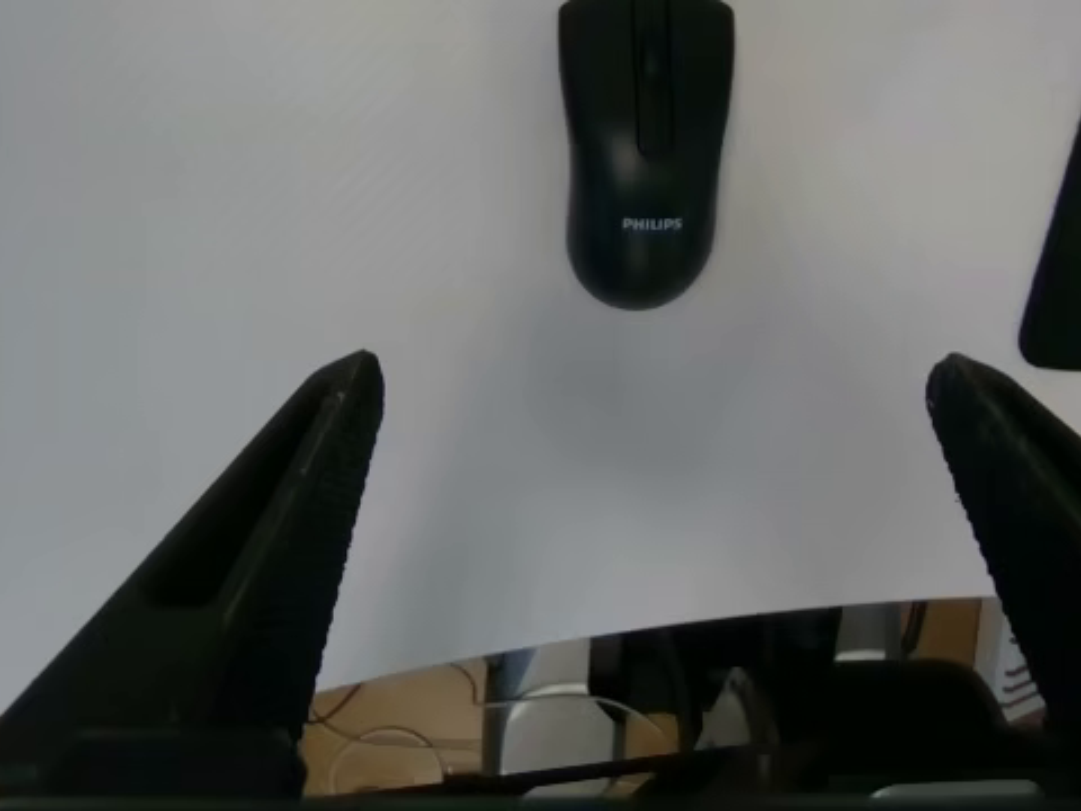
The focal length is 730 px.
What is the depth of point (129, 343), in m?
0.33
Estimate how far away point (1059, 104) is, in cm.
38.3
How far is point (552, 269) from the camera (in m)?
0.35
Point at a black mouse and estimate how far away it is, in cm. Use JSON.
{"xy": [645, 48], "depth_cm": 31.2}
